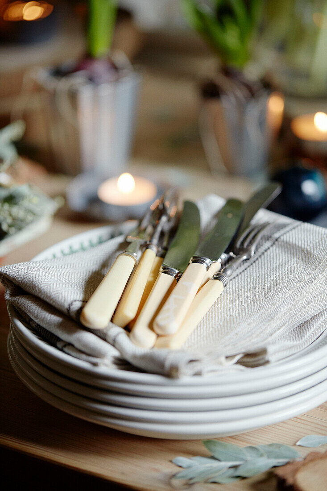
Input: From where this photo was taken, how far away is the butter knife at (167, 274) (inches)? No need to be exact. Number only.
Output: 19
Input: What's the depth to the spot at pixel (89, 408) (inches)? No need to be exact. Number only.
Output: 16
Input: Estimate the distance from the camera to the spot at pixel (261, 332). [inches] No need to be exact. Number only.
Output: 17
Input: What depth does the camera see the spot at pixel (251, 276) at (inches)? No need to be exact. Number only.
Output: 20
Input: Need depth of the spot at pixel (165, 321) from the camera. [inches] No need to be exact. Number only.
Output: 17
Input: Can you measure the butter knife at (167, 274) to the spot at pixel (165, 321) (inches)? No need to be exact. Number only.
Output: 2
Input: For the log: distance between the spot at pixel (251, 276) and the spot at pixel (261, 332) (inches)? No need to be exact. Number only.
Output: 3
